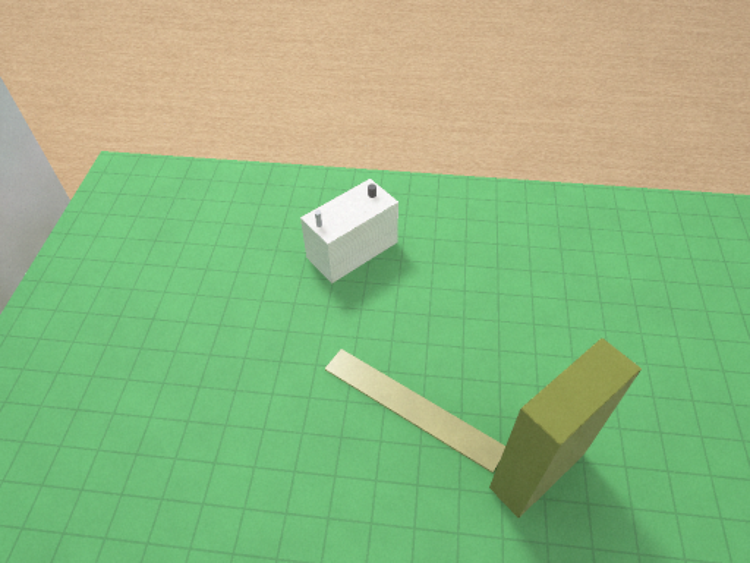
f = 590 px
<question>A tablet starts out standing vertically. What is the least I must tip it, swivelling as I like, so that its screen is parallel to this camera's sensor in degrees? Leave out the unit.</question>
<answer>52</answer>
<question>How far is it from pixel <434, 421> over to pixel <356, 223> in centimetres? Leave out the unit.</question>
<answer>24.1</answer>
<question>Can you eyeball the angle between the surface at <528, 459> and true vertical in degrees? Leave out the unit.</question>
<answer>0</answer>
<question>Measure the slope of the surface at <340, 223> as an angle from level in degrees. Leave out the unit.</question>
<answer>0</answer>
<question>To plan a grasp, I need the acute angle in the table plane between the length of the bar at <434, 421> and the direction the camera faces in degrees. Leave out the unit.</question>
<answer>55</answer>
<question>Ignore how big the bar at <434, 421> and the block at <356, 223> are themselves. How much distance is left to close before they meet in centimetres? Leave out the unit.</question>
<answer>9.8</answer>
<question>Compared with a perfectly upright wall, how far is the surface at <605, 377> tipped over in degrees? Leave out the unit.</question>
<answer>90</answer>
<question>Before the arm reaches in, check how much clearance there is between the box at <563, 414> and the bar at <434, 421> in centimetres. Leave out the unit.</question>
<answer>0.8</answer>
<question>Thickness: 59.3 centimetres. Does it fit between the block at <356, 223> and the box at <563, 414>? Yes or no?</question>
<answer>no</answer>
